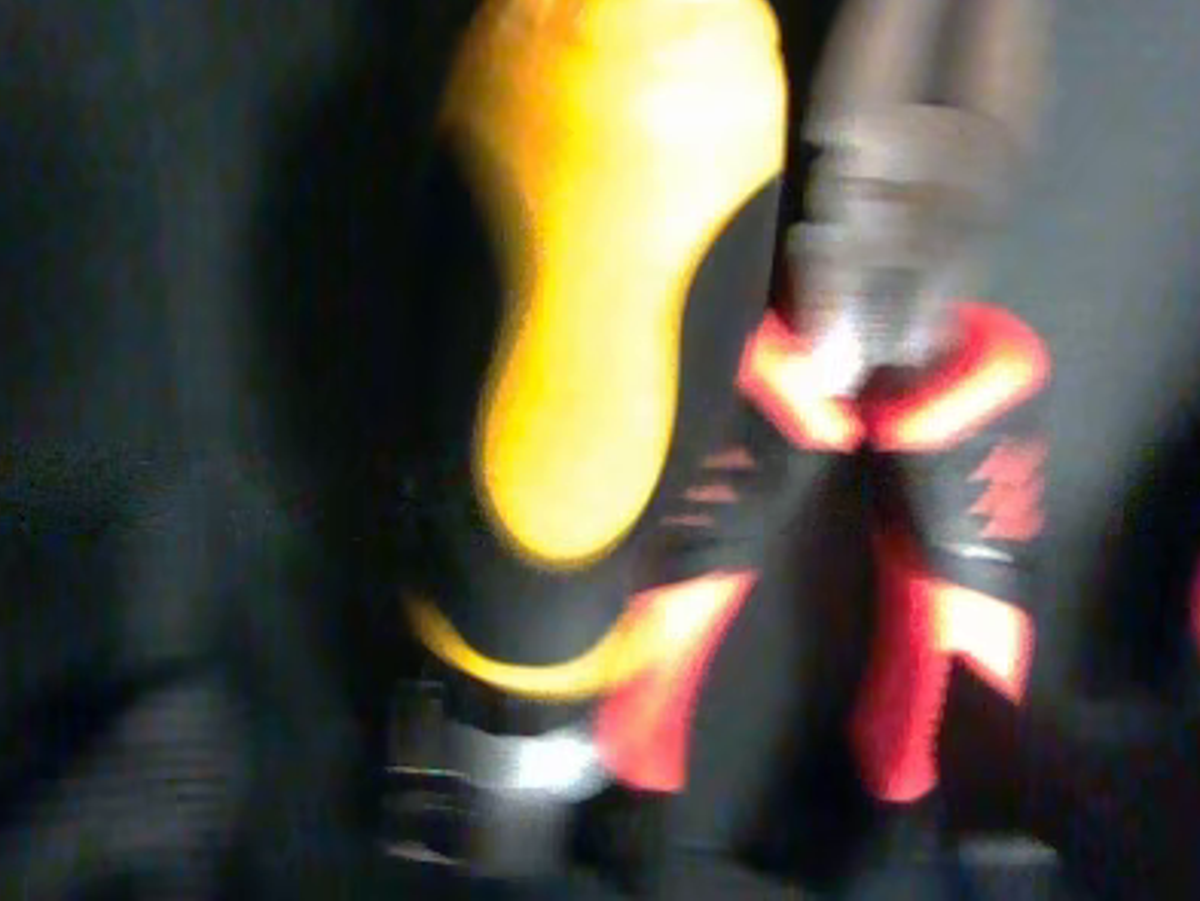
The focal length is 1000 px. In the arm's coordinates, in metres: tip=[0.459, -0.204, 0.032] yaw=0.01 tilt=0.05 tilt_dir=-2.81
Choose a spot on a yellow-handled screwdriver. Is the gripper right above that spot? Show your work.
Yellow-handled screwdriver: pixel (593, 261)
Going straight down, the gripper lands at: (580, 491)
Gap right in the picture ≈ 0.001 m
Gap up in the picture ≈ 0.043 m
Picture right, in the arm's axes = (cos(yaw), sin(yaw)) = (cos(0.01), sin(0.01)) = (1.000, 0.010)
Picture up, in the arm's axes = (-sin(yaw), cos(yaw)) = (-0.010, 1.000)
Move = gap right * picture right + gap up * picture up = 0.001 * (1.000, 0.010) + 0.043 * (-0.010, 1.000) = (0.001, 0.043) m
Target = tip + move = (0.459, -0.204) + (0.001, 0.043) = (0.460, -0.161) m
Length of the move = sqrt(0.001^2 + 0.043^2) = 0.043 m
Lined up (within 0.02 m)? 0.043 >= 0.02, so no
